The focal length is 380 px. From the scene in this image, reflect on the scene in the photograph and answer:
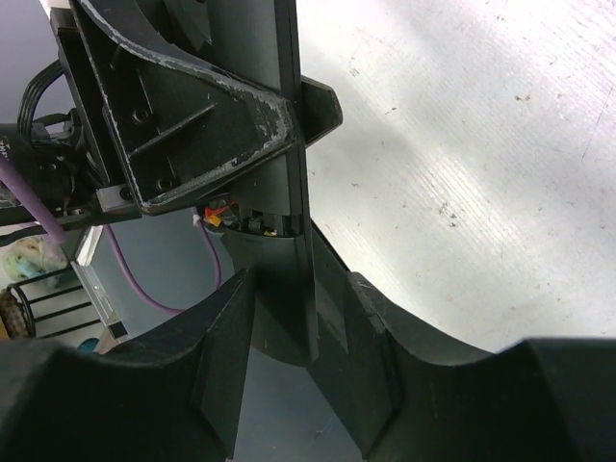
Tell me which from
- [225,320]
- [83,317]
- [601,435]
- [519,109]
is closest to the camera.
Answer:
[601,435]

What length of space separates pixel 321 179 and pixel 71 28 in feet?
0.870

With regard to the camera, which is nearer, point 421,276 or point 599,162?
point 599,162

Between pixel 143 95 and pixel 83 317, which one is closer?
pixel 143 95

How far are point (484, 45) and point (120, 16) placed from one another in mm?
254

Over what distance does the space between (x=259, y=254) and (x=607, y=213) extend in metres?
0.252

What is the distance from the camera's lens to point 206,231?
523 mm

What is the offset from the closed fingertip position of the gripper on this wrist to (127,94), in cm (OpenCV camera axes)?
(-7.1, -7.5, 0.6)

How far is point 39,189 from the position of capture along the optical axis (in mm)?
201

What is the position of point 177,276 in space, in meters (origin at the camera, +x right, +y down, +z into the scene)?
(-0.200, 0.073, 0.591)

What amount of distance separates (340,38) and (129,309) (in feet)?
2.011

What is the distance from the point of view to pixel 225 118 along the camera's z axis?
0.416ft

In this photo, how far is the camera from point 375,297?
11.1 centimetres

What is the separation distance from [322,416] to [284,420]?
71mm

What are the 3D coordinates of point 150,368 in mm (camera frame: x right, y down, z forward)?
(-19, 17, 47)

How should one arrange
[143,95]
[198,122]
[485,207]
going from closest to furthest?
[198,122] < [143,95] < [485,207]

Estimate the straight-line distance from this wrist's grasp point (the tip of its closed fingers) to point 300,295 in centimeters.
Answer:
0.8

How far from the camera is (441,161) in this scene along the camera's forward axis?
0.319 meters

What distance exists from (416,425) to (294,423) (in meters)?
0.481

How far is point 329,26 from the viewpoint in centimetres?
35.7

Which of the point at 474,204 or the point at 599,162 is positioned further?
the point at 474,204

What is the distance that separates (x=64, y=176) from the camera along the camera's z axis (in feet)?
0.687

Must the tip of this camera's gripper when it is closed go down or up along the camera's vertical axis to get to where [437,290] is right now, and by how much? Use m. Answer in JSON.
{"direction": "down", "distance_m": 0.036}

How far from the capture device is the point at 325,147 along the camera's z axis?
38.6 cm

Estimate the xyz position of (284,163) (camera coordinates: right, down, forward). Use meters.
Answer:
(-0.007, -0.022, 0.125)

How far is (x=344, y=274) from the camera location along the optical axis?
402 mm

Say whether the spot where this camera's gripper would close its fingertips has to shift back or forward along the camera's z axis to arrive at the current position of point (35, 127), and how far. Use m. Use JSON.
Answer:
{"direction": "forward", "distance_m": 0.057}
